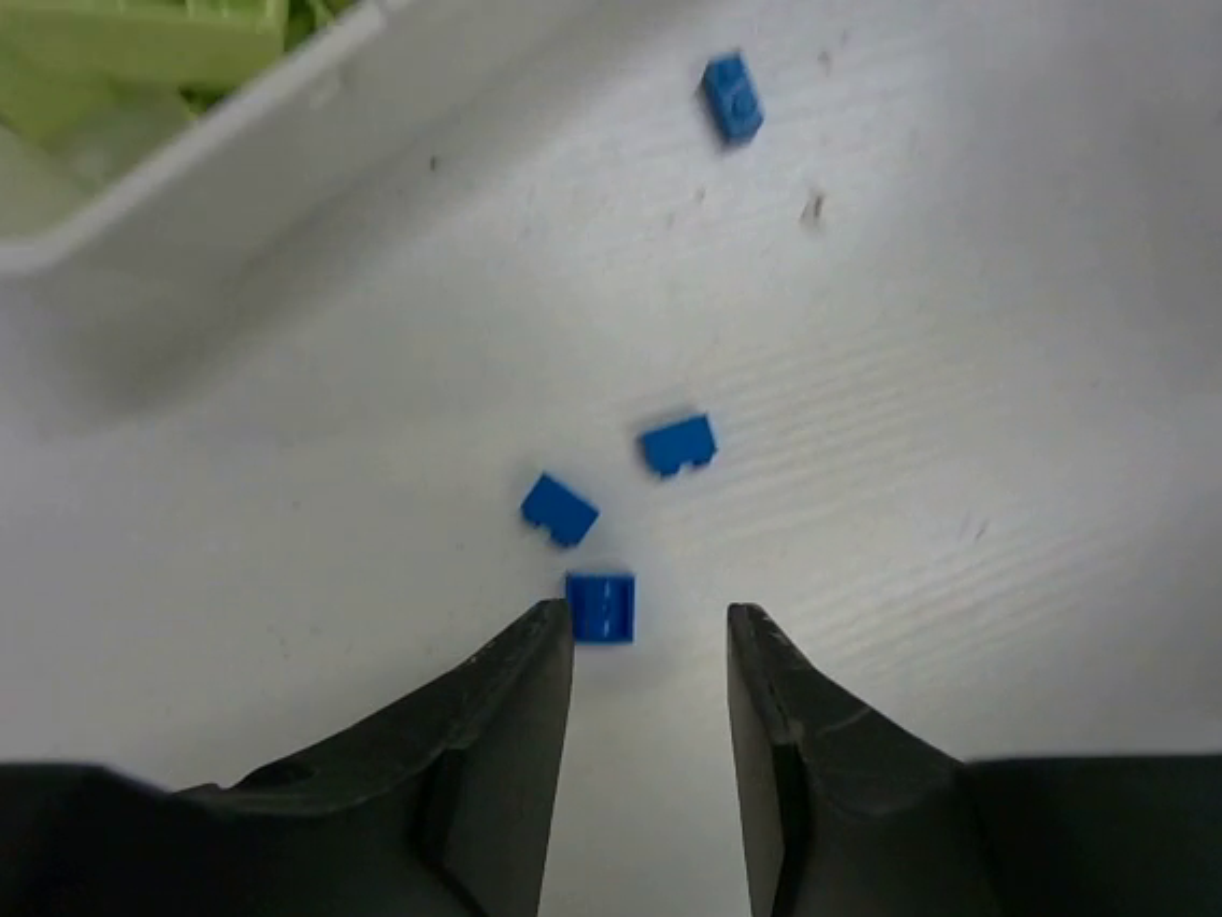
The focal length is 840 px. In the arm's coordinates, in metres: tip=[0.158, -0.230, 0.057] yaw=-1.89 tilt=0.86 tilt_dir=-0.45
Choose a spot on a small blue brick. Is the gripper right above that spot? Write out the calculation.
Small blue brick: at (551, 506)
Going straight down, the gripper lands at: (640, 590)
Gap right in the picture ~ -0.020 m
Gap up in the picture ~ 0.020 m
Picture right, in the arm's axes = (cos(yaw), sin(yaw)) = (cos(-1.89), sin(-1.89)) = (-0.314, -0.949)
Picture up, in the arm's axes = (-sin(yaw), cos(yaw)) = (0.949, -0.314)
Move = gap right * picture right + gap up * picture up = -0.020 * (-0.314, -0.949) + 0.020 * (0.949, -0.314) = (0.025, 0.013) m
New position = tip + move = (0.158, -0.230) + (0.025, 0.013) = (0.183, -0.217) m
Distance to move = sqrt(0.025**2 + 0.013**2) = 0.028 m
Lined up (within 0.02 m)? 0.028 >= 0.02, so no
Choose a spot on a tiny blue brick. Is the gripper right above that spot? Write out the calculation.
Tiny blue brick: at (728, 91)
Going straight down, the gripper lands at: (640, 590)
Gap right in the picture ~ 0.020 m
Gap up in the picture ~ 0.111 m
Picture right, in the arm's axes = (cos(yaw), sin(yaw)) = (cos(-1.89), sin(-1.89)) = (-0.314, -0.949)
Picture up, in the arm's axes = (-sin(yaw), cos(yaw)) = (0.949, -0.314)
Move = gap right * picture right + gap up * picture up = 0.020 * (-0.314, -0.949) + 0.111 * (0.949, -0.314) = (0.099, -0.054) m
New position = tip + move = (0.158, -0.230) + (0.099, -0.054) = (0.257, -0.284) m
Distance to move = sqrt(0.099**2 + (-0.054)**2) = 0.113 m
Lined up (within 0.02 m)? 0.113 >= 0.02, so no
